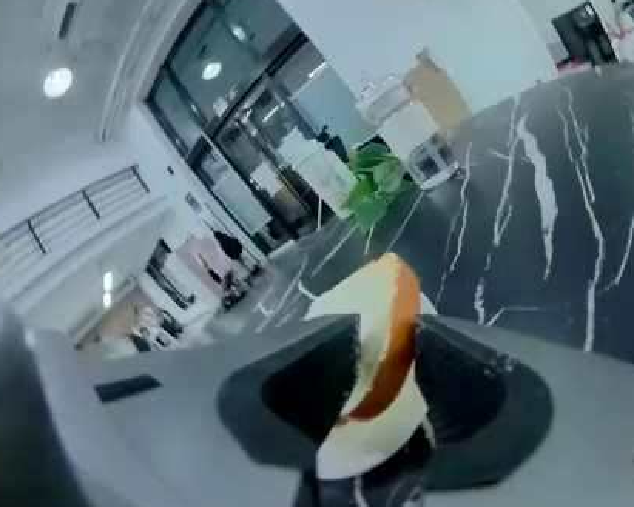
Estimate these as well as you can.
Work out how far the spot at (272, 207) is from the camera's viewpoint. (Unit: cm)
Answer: The depth is 427 centimeters.
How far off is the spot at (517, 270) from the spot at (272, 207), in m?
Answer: Best guess: 4.34 meters.
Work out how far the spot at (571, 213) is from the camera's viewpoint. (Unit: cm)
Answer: Somewhere near 10 centimeters.
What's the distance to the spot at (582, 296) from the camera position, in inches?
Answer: Roughly 3 inches.
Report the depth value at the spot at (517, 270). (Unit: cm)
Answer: Close to 12 centimeters.
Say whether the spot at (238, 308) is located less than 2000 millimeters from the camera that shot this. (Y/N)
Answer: N
